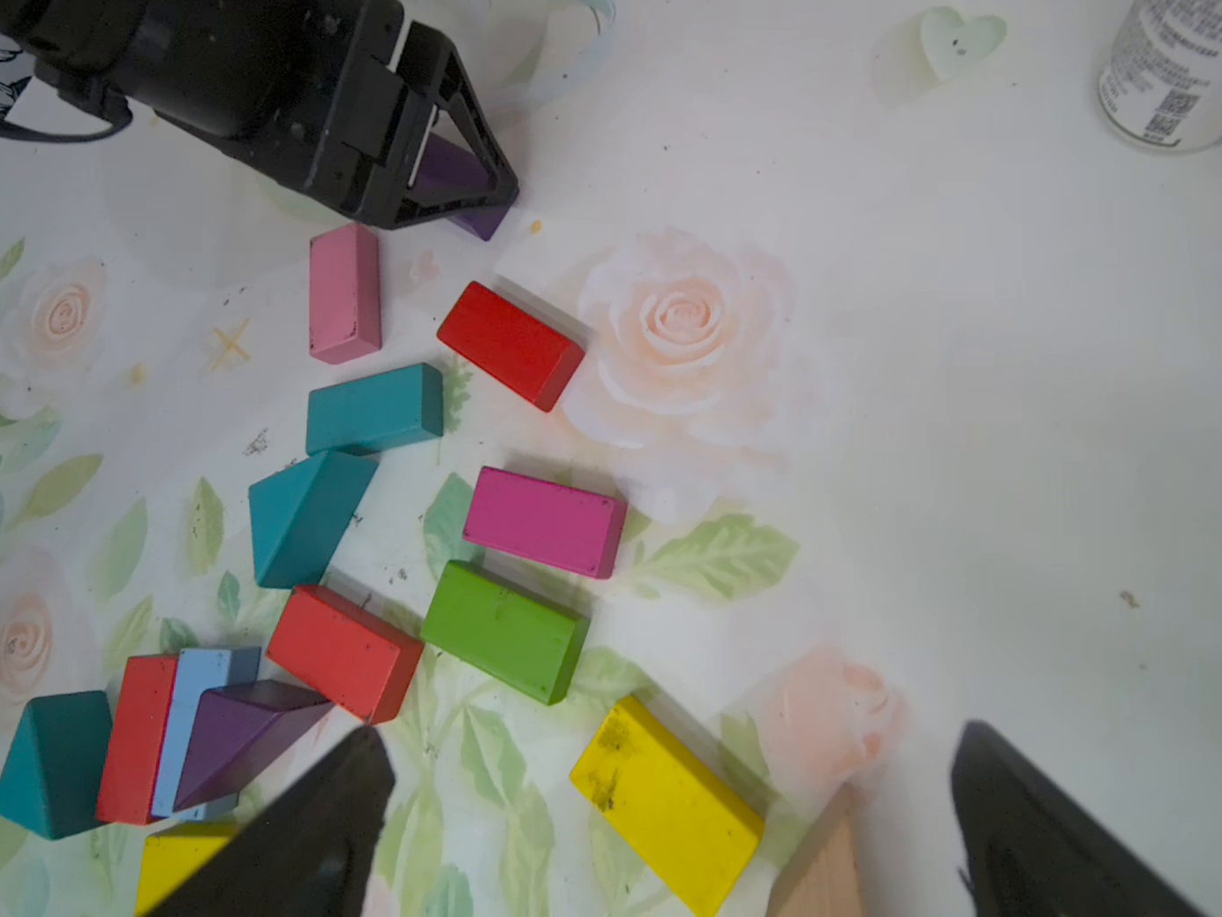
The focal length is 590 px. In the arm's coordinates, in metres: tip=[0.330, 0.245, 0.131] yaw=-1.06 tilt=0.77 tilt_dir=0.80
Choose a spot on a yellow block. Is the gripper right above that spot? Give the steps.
Yellow block: at (181, 852)
Going straight down, the gripper lands at: (765, 662)
Error right in the picture ≈ -0.230 m
Error up in the picture ≈ -0.073 m
Picture right, in the arm's axes = (cos(yaw), sin(yaw)) = (cos(-1.06), sin(-1.06)) = (0.489, -0.872)
Picture up, in the arm's axes = (-sin(yaw), cos(yaw)) = (0.872, 0.489)
Move = error right * picture right + error up * picture up = -0.230 * (0.489, -0.872) + (-0.073) * (0.872, 0.489) = (-0.176, 0.165) m
New position = tip + move = (0.330, 0.245) + (-0.176, 0.165) = (0.154, 0.410) m
Length of the move = sqrt((-0.176)^2 + 0.165^2) = 0.241 m
Lined up (within 0.02 m)? 0.241 >= 0.02, so no
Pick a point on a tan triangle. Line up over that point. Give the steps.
Tan triangle: at (822, 875)
Going straight down, the gripper lands at: (765, 662)
Error right in the picture ≈ 0.017 m
Error up in the picture ≈ -0.049 m
Picture right, in the arm's axes = (cos(yaw), sin(yaw)) = (cos(-1.06), sin(-1.06)) = (0.489, -0.872)
Picture up, in the arm's axes = (-sin(yaw), cos(yaw)) = (0.872, 0.489)
Move = error right * picture right + error up * picture up = 0.017 * (0.489, -0.872) + (-0.049) * (0.872, 0.489) = (-0.034, -0.039) m
New position = tip + move = (0.330, 0.245) + (-0.034, -0.039) = (0.296, 0.206) m
Length of the move = sqrt((-0.034)^2 + (-0.039)^2) = 0.052 m
Lined up before moving (within 0.02 m)? 0.052 >= 0.02, so no
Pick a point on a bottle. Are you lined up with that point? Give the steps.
Bottle: at (1211, 21)
Going straight down, the gripper lands at: (765, 662)
Error right in the picture ≈ 0.139 m
Error up in the picture ≈ 0.168 m
Picture right, in the arm's axes = (cos(yaw), sin(yaw)) = (cos(-1.06), sin(-1.06)) = (0.489, -0.872)
Picture up, in the arm's axes = (-sin(yaw), cos(yaw)) = (0.872, 0.489)
Move = error right * picture right + error up * picture up = 0.139 * (0.489, -0.872) + 0.168 * (0.872, 0.489) = (0.214, -0.039) m
New position = tip + move = (0.330, 0.245) + (0.214, -0.039) = (0.544, 0.206) m
Length of the move = sqrt(0.214^2 + (-0.039)^2) = 0.218 m
Lined up (within 0.02 m)? 0.218 >= 0.02, so no
